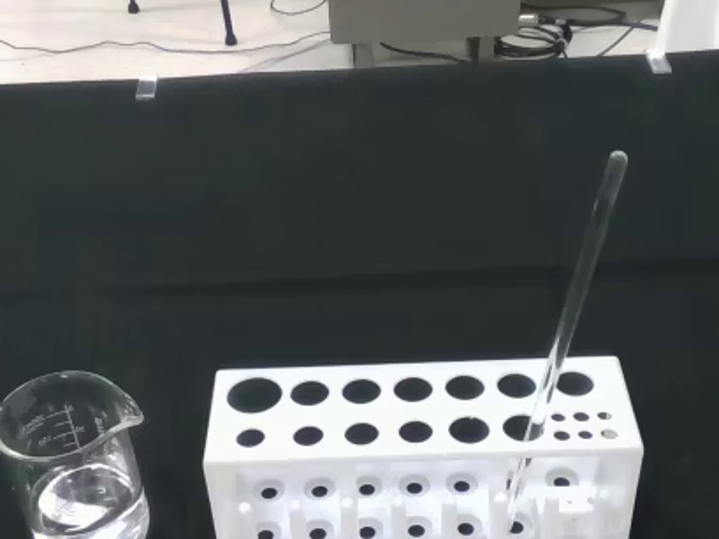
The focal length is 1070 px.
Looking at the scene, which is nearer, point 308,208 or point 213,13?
point 308,208

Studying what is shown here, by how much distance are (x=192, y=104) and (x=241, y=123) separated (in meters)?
0.064

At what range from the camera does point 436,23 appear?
8.276ft

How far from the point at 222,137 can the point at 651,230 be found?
39.0 centimetres

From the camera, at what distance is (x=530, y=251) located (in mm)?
831

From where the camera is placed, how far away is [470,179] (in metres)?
0.914

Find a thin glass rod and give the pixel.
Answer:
(570, 322)

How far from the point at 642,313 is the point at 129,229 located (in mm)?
409

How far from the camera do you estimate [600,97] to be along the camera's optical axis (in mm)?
1017

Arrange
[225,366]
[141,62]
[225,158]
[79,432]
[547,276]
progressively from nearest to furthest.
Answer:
[79,432] → [225,366] → [547,276] → [225,158] → [141,62]

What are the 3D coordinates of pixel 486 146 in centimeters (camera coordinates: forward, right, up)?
(95.7, 11.2, 10.9)

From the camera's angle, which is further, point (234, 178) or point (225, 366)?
point (234, 178)

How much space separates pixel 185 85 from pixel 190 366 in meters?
0.409

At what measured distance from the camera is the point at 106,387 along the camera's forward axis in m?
0.590

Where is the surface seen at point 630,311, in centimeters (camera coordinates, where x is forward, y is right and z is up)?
(77.0, 19.5, -3.1)

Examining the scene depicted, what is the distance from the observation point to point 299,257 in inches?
33.03

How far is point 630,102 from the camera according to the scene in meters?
1.006

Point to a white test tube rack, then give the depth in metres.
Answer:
(422, 481), 0.559 metres

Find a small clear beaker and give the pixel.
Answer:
[74, 473]

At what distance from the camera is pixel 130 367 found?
0.745 metres
